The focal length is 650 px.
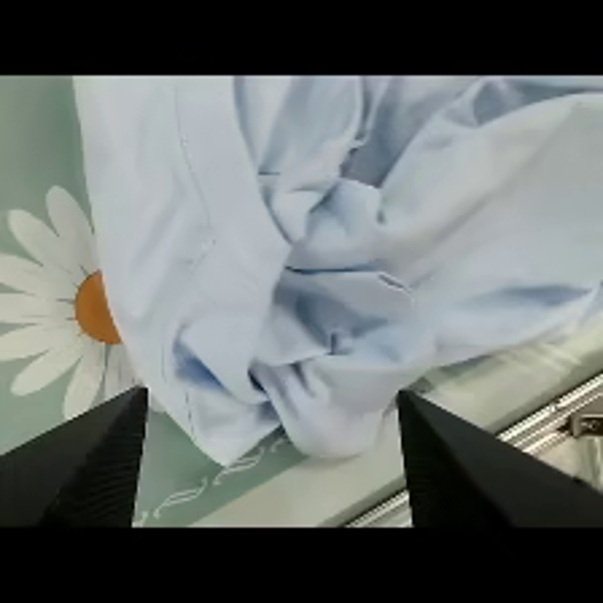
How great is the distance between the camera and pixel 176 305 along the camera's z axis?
0.290 m

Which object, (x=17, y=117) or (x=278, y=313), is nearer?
(x=17, y=117)

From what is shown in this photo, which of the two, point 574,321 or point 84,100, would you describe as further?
point 574,321

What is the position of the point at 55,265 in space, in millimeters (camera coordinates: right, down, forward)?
(-98, -20, 282)

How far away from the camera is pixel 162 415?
1.047 feet

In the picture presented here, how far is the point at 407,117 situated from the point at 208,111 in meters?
0.107

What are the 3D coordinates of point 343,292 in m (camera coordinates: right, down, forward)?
(0.031, -0.010, 0.324)

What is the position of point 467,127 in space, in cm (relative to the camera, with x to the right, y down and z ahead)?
(9.4, -9.3, 32.7)

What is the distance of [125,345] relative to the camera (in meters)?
0.302

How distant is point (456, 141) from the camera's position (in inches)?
12.71

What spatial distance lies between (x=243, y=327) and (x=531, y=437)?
0.230 m

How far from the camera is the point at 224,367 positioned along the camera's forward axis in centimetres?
30.1

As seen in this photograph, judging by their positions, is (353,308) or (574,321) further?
(574,321)

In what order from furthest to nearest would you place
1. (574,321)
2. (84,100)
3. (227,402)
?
(574,321)
(227,402)
(84,100)

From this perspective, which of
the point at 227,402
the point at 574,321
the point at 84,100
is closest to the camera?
the point at 84,100

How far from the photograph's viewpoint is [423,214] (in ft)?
1.057

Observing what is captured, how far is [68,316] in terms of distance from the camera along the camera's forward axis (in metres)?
0.289

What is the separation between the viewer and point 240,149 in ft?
0.916

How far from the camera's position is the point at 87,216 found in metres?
0.283

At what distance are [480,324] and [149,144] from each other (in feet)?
0.683

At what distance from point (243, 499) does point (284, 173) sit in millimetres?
174

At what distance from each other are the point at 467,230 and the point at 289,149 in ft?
0.363

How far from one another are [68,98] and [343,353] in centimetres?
17.3
